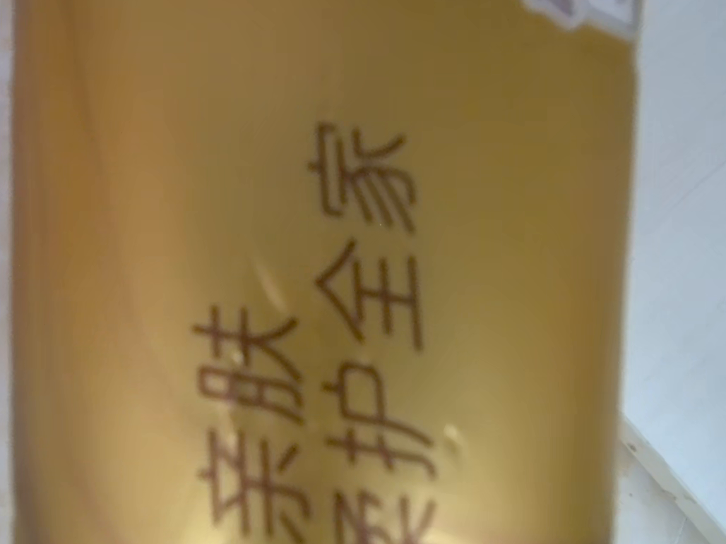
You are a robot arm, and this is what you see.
Find the real distance, not the image one, between the spot at (3,413) and the spot at (647,154). (in centimeters) Format: JSON -> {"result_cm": 33.3}
Say whether the spot at (699,318) sits closer to the lens than the spot at (722,25) does. Format: JSON -> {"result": true}
Distance of the spot at (3,413) from the lens (centimeters)? Format: JSON -> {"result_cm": 23.1}
Q: distance between the spot at (693,236) and the spot at (634,321) (centimeters)? Format: JSON -> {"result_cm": 4.3}
Distance of the spot at (693,236) from the lens (centimeters)? Format: JSON -> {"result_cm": 21.1}
How far do you reckon the spot at (699,318) is from the spot at (661,377) (centimeters)? Format: JSON -> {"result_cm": 2.8}
